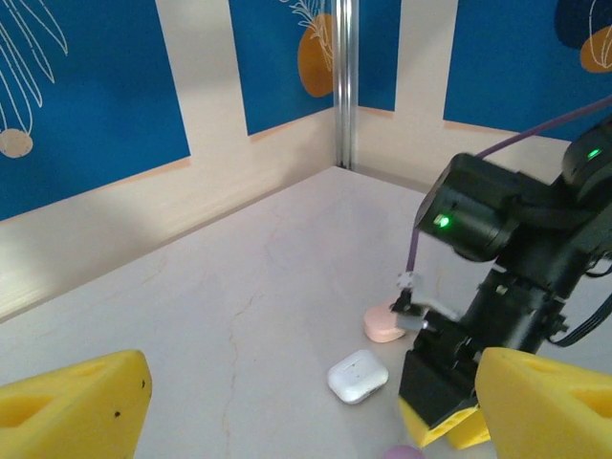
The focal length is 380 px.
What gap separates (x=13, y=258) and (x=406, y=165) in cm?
72.8

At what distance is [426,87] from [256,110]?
334 mm

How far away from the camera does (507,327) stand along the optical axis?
27.4cm

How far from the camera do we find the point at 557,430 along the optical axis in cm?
6.4

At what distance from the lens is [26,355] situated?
44.9 cm

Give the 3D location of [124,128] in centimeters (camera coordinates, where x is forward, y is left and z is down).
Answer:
(55.3, 26.9, -14.8)

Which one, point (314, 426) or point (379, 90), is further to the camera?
point (379, 90)

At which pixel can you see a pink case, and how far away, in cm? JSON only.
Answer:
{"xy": [384, 323], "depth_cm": 43.2}

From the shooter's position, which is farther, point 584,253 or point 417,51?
point 417,51

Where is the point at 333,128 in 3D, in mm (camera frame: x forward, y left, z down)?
(895, -63, -239)

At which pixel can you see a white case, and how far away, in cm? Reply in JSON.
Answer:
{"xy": [358, 376], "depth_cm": 37.4}

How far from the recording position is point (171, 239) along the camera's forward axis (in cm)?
66.8

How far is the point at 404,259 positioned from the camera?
1.865ft

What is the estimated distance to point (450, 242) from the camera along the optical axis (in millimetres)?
291

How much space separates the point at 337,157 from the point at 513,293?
27.57 inches

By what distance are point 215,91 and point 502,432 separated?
2.150 ft

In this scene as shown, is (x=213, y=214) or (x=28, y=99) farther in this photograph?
(x=213, y=214)

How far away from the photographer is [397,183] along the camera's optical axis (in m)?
0.88

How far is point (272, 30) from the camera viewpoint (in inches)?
26.78
